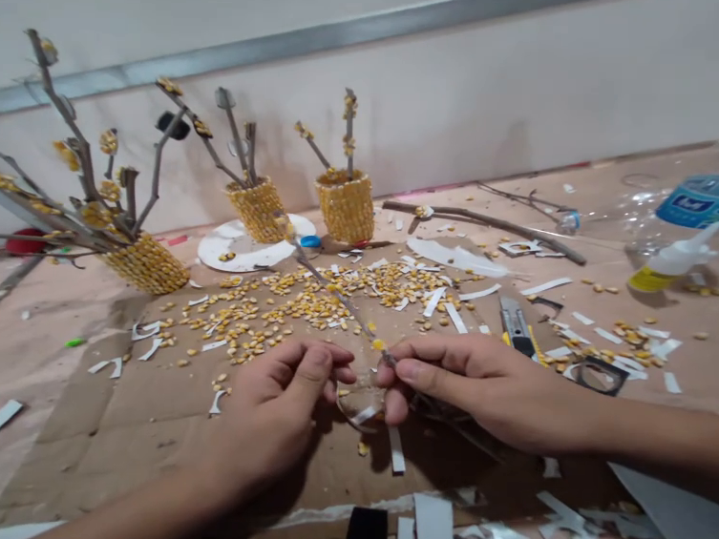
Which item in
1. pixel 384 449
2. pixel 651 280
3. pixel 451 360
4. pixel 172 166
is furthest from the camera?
pixel 172 166

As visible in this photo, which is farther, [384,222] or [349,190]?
[384,222]

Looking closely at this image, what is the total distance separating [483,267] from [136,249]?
0.443 meters

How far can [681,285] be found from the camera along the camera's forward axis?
1.175 feet

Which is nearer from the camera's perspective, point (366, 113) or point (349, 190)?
point (349, 190)

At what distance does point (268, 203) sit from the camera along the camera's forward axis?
45.1cm

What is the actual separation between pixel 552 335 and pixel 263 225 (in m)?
0.420

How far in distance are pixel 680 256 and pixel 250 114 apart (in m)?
0.594

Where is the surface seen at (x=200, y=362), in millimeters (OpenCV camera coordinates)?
(-178, 138, 315)

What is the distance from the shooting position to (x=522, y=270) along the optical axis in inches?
15.58

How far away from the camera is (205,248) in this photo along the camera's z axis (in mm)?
511

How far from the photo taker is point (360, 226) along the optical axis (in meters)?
0.449

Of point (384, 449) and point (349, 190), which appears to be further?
point (349, 190)

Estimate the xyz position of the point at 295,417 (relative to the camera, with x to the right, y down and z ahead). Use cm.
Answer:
(-3.9, 11.8, 17.0)

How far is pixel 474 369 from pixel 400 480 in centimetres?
13.6

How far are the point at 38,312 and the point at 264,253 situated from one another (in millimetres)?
373

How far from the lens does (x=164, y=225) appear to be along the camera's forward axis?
574 mm

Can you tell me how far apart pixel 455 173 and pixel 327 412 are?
1.857 ft

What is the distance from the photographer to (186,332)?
355 millimetres

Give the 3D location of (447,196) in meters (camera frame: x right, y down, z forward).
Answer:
(0.158, -0.174, 0.577)

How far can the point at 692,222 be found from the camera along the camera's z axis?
1.120 ft

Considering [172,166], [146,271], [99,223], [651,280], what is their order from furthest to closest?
[172,166], [146,271], [651,280], [99,223]

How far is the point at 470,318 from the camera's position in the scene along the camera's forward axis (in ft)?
1.098
